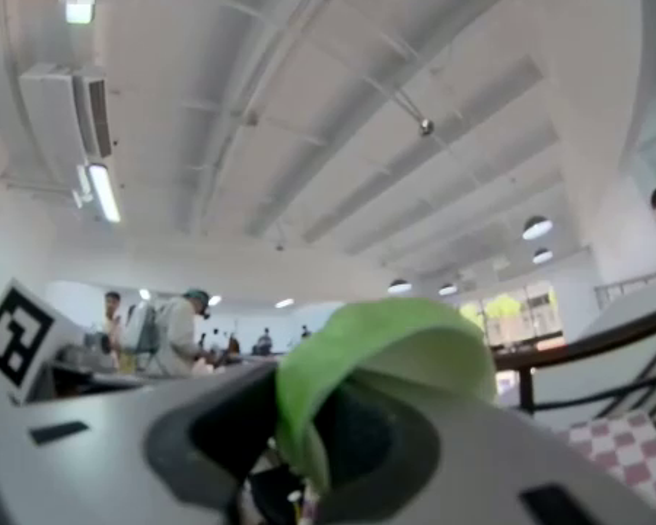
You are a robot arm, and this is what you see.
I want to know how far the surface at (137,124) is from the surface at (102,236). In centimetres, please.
279.3 cm or so.
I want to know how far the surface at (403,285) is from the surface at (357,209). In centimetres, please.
204.5 cm or so.
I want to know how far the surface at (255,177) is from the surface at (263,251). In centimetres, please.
208.5 cm or so.
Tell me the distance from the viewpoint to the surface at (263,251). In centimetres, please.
492.9 cm from the camera.
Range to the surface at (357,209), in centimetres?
It's 433.9 cm away.
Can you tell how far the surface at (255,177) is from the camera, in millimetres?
The depth is 3202 mm.
